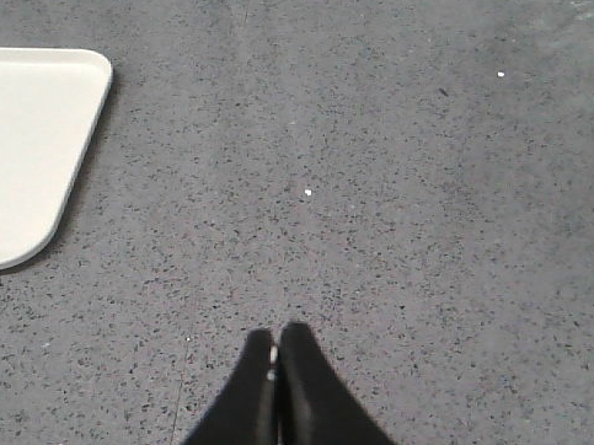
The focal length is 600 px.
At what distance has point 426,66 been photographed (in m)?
0.50

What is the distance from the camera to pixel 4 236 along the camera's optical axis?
0.38 meters

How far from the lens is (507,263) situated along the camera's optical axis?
37.3cm

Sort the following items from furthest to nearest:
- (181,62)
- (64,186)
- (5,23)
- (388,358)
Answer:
1. (5,23)
2. (181,62)
3. (64,186)
4. (388,358)

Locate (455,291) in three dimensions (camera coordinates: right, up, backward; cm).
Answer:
(9.3, -4.0, -36.0)

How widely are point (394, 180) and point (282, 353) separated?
32.9 cm

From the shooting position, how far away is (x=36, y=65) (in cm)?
49.7

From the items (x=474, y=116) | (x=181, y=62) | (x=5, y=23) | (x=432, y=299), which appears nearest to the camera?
(x=432, y=299)

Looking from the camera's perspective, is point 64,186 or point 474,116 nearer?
point 64,186

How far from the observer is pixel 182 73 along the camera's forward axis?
19.58 inches

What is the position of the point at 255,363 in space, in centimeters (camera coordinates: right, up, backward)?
(-0.7, -2.3, -9.8)

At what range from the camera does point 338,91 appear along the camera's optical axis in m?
0.48

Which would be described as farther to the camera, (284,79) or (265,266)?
(284,79)

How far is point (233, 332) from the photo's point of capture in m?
0.34

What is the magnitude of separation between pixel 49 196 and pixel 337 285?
0.665 ft

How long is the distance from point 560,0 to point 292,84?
27.8cm

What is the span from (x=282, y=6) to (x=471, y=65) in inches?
7.25

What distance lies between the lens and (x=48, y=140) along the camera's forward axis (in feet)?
1.44

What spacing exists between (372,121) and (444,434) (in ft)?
0.78

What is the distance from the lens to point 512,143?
444mm

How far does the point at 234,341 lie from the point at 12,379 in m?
0.12

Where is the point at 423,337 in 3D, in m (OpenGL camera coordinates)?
(0.070, -0.063, -0.340)

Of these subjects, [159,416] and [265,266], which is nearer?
[159,416]
